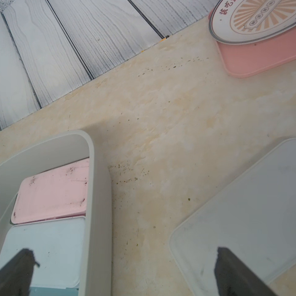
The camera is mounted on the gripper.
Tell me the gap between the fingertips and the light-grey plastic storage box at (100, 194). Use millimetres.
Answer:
That's about 220 millimetres.
